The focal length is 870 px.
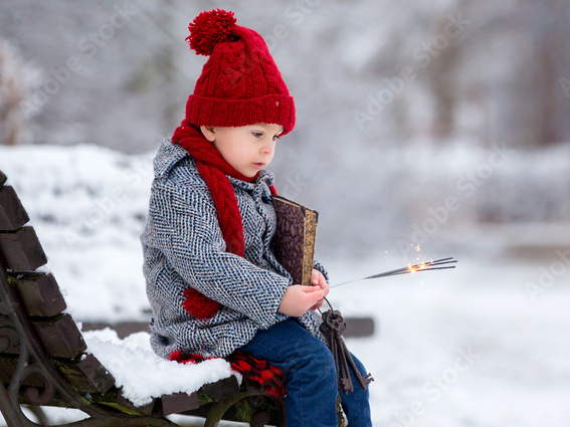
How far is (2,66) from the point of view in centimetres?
707

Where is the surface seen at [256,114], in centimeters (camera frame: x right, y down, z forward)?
(-7, -25, 225)

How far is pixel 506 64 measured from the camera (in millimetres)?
13987

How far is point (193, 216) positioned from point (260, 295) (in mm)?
259

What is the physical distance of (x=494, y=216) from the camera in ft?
53.6

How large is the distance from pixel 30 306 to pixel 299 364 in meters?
0.64

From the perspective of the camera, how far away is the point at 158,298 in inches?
89.8

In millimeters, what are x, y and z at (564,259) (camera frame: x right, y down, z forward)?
(4011, 663, 12293)

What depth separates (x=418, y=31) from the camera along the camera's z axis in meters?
13.6

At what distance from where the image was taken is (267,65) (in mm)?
2295

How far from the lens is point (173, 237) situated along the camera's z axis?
217 cm

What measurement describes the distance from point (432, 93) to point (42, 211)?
41.0ft

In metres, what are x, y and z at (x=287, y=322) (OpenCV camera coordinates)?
(0.01, 0.28, 2.22)

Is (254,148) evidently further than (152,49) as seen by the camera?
No

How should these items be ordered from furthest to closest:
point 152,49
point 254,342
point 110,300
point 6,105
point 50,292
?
point 152,49 > point 6,105 > point 110,300 > point 254,342 > point 50,292

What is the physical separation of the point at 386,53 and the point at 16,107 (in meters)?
7.15

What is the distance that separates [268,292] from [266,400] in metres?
0.30

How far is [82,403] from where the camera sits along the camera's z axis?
2052mm

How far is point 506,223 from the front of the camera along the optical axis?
52.8 ft

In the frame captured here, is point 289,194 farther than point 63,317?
Yes

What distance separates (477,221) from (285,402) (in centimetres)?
1470

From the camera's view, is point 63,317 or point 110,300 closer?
point 63,317

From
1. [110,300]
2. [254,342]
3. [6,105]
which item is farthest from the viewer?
[6,105]
